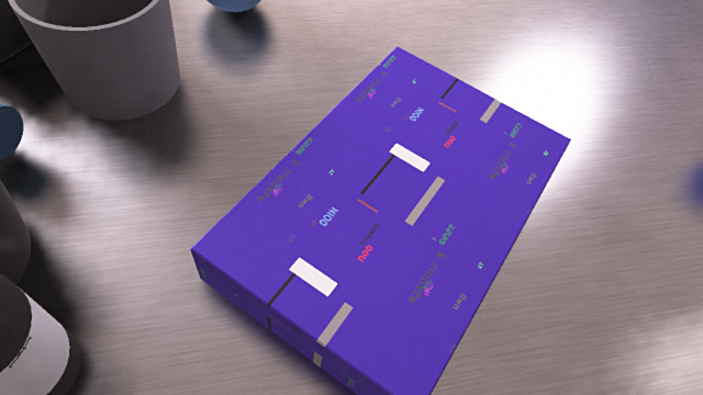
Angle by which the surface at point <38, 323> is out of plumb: 0 degrees
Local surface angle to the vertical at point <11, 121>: 0 degrees
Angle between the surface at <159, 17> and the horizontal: 87 degrees
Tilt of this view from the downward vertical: 34 degrees
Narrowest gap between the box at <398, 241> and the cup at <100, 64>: 10 cm
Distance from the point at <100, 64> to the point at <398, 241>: 19 cm
